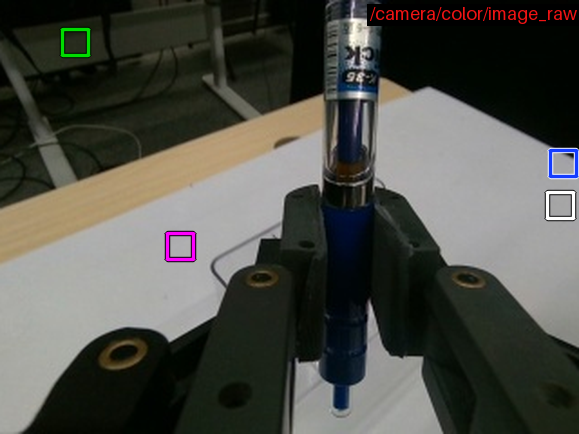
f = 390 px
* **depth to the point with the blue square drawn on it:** 45.0 centimeters
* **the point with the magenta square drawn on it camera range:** 35.4 centimeters
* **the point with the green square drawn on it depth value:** 137.3 centimeters
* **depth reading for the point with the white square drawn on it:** 39.9 centimeters
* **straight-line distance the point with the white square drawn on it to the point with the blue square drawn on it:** 8.5 centimeters
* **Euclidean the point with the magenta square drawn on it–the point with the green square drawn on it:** 134.9 centimeters
